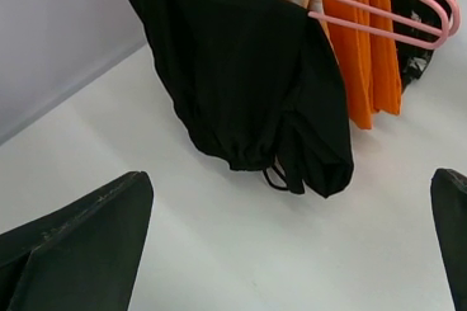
Need the left-right offset of the black garment at pixel column 246, row 67 wrt the fingertips. Use a full sentence. Compared with the fingertips, the black garment at pixel column 246, row 67 sits off to the side by 3.8 centimetres left.
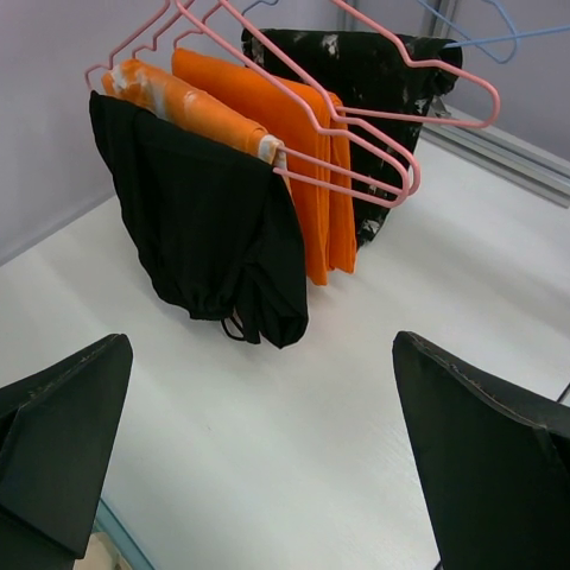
Need the left-right offset of the black garment at pixel column 207, row 210 wrt the fingertips. Use a full sentence. Compared with the fingertips, the black garment at pixel column 207, row 210 sits off to the side by 4.9 centimetres left.
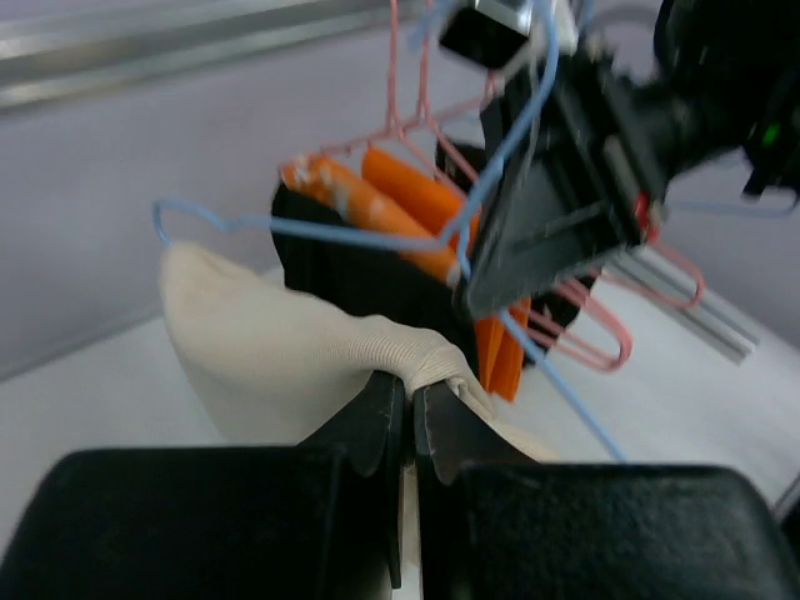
Need the left-right offset of the black garment at pixel column 368, row 281 wrt the fingertips. Use a full sentence. Compared with the fingertips, the black garment at pixel column 368, row 281 sits off to the side by 3.7 centimetres left.
